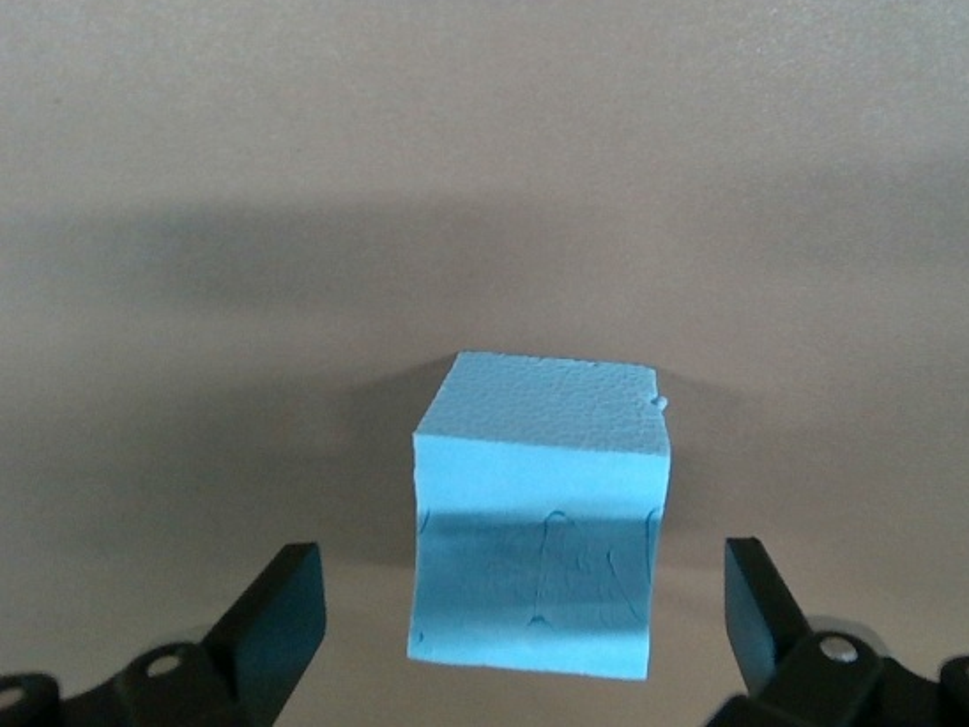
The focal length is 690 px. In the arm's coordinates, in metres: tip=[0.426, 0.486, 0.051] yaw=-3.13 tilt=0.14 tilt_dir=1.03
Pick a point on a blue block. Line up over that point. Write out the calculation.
Blue block: at (538, 489)
Spot straight below the gripper: (525, 554)
Gap right in the image: about 0.004 m
Gap up in the image: about 0.023 m
Image right, in the arm's axes = (cos(yaw), sin(yaw)) = (cos(-3.13), sin(-3.13)) = (-1.000, -0.012)
Image up, in the arm's axes = (-sin(yaw), cos(yaw)) = (0.012, -1.000)
Move = gap right * image right + gap up * image up = 0.004 * (-1.000, -0.012) + 0.023 * (0.012, -1.000) = (-0.004, -0.023) m
Goal = tip + move = (0.426, 0.486) + (-0.004, -0.023) = (0.422, 0.463) m
Length of the move = sqrt((-0.004)^2 + (-0.023)^2) = 0.023 m
Lined up already (within 0.02 m)? 0.023 >= 0.02, so no
